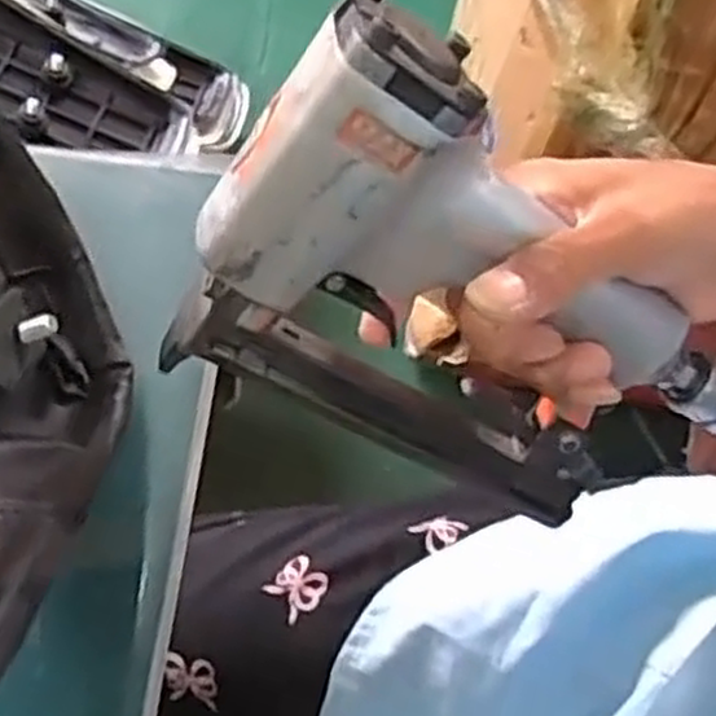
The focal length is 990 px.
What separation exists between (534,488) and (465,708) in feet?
0.47

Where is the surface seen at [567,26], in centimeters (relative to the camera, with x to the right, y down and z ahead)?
(13.4, -21.1, 63.6)

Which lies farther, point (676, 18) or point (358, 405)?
point (676, 18)

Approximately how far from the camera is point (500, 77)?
2.465ft

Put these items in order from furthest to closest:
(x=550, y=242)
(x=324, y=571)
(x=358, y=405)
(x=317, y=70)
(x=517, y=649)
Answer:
(x=324, y=571) → (x=517, y=649) → (x=358, y=405) → (x=550, y=242) → (x=317, y=70)

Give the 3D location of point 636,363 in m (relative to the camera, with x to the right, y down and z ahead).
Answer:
(0.097, 0.002, 0.345)

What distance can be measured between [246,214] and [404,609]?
27.1cm

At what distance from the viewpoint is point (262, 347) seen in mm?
332

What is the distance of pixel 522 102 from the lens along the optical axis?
28.33 inches

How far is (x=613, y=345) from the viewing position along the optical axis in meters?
0.34

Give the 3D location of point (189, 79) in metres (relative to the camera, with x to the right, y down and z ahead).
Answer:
(-0.196, -0.322, 1.155)

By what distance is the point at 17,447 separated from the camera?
0.31 m

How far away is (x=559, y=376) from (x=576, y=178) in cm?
6.6

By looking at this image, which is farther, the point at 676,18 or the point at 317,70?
the point at 676,18

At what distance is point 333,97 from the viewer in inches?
10.34

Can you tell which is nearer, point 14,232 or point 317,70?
point 317,70

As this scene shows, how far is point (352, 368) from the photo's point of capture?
351 millimetres

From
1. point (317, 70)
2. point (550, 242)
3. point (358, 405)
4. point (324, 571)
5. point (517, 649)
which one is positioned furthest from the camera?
point (324, 571)

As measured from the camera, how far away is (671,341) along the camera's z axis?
1.124ft

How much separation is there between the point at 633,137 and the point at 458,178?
0.37m

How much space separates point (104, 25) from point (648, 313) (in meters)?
0.77

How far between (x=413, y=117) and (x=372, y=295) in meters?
0.07

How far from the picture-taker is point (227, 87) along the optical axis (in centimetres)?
115.6
